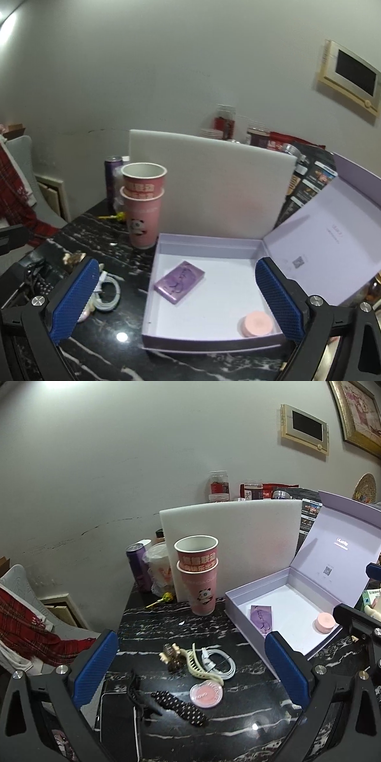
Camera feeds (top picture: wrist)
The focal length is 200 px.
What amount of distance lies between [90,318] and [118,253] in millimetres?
171

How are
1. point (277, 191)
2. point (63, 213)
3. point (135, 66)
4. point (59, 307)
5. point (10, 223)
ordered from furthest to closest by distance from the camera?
point (63, 213)
point (10, 223)
point (135, 66)
point (277, 191)
point (59, 307)

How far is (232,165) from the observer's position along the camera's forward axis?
1.187ft

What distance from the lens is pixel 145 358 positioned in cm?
20.4

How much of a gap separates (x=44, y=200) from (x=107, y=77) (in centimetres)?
68.9

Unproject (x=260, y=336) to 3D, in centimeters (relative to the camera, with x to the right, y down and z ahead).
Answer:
(9.7, 19.3, 20.4)

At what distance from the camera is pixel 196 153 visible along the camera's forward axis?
375 millimetres

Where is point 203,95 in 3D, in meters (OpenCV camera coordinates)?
(0.040, -0.287, 0.559)

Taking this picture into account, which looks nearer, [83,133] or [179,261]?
[179,261]

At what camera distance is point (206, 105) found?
1.855 ft

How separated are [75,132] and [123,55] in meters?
0.400

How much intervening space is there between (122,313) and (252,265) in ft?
0.938

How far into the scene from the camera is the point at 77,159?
2.638 feet

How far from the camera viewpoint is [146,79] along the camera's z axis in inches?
23.19

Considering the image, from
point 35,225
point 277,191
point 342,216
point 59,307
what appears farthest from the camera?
point 35,225

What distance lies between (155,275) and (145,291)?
3.6 centimetres

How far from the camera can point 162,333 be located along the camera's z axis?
9.74 inches

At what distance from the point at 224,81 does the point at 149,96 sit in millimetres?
252

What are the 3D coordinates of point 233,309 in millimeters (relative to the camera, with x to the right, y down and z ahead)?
(79, 207, 300)

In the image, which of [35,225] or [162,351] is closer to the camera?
[162,351]

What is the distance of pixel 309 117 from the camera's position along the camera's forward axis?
480mm

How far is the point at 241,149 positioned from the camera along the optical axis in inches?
13.60

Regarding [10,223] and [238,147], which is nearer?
[238,147]
